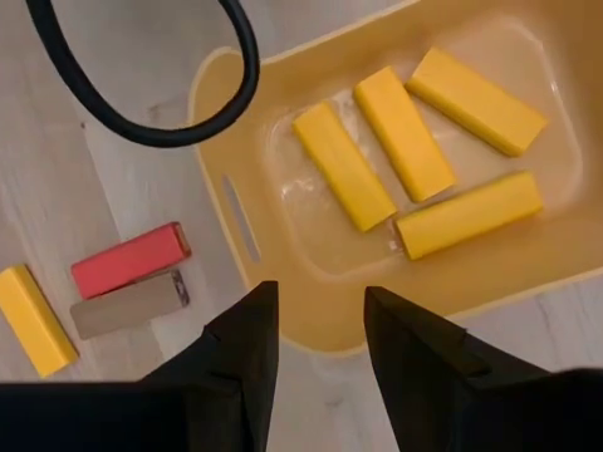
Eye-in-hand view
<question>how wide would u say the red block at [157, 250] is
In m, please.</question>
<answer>0.025</answer>
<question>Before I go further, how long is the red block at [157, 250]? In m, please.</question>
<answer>0.077</answer>
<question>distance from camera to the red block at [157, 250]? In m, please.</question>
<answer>0.253</answer>
